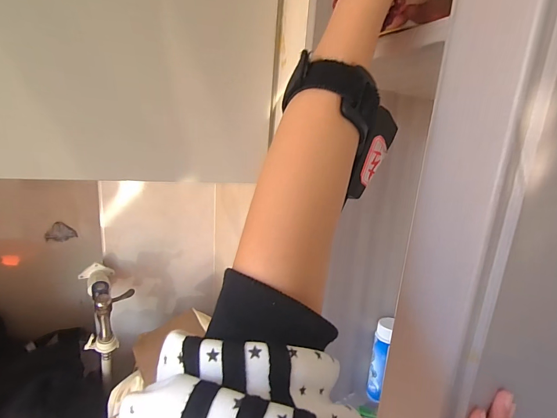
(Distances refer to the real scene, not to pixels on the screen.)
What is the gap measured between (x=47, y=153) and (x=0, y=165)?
0.047 meters

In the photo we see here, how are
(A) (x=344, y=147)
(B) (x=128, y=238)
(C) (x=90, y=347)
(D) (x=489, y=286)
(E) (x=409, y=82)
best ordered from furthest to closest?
(B) (x=128, y=238), (C) (x=90, y=347), (E) (x=409, y=82), (D) (x=489, y=286), (A) (x=344, y=147)

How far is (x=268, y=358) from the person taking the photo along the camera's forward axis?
14.2 cm

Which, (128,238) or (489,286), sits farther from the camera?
(128,238)

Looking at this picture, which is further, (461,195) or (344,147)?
(461,195)

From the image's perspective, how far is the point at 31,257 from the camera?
1150 mm

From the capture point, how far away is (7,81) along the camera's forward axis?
1.114 ft

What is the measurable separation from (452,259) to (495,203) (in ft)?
0.160

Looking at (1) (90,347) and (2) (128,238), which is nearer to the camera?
(1) (90,347)

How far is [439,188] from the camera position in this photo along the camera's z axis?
0.253 meters

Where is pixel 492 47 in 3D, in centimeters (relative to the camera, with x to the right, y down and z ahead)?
(13.5, -10.0, 21.9)

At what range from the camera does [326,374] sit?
0.164m

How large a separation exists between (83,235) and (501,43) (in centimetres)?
165.1

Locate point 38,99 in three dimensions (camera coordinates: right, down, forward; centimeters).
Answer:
(-24.9, -11.1, 36.0)

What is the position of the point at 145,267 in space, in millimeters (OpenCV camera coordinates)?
(-289, 130, 722)

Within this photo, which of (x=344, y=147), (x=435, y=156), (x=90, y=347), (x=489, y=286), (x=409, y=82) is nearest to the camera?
(x=344, y=147)

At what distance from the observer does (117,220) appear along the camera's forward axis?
666mm

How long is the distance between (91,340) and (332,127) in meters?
0.581

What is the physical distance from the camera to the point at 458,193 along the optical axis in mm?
239

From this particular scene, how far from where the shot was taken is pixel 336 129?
0.197 metres

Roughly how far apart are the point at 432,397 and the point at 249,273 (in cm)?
20.1

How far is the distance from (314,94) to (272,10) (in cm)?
34.0

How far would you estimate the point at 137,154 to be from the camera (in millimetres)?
430
